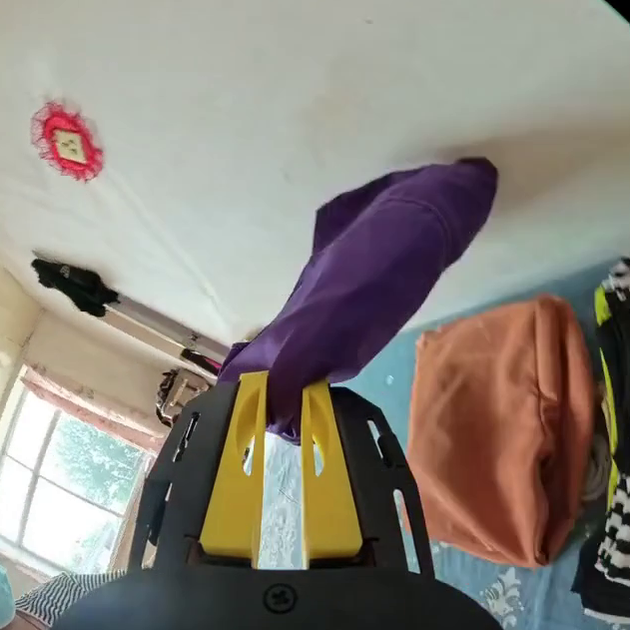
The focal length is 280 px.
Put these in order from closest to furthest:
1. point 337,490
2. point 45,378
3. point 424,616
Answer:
1. point 424,616
2. point 337,490
3. point 45,378

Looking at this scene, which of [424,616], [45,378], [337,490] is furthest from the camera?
[45,378]

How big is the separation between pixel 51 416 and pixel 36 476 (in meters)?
0.932

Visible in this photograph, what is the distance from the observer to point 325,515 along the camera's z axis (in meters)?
0.058

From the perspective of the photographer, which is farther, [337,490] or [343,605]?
[337,490]

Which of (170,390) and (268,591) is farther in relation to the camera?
(170,390)

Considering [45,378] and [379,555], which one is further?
[45,378]

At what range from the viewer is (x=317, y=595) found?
0.113ft

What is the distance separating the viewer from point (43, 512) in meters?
1.951

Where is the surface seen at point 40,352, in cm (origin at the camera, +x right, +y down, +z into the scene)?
(-354.0, 24.6, 251.1)

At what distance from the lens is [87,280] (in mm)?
1158

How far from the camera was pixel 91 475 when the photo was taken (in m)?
2.508

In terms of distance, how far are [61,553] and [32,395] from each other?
7.835 ft

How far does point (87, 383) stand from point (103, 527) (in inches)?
82.74

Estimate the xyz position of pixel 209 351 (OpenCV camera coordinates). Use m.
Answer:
(-0.639, 0.207, 1.609)

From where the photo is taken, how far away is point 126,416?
2.847 metres

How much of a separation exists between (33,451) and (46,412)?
614 mm

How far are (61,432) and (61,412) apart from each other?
27.5 centimetres

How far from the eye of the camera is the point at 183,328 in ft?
5.199

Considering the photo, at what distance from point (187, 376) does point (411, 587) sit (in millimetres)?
3049

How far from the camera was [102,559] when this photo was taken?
212.1 centimetres

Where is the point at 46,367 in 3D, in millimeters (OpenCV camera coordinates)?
(-3433, 450, 2501)

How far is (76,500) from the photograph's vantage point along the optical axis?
90.30 inches
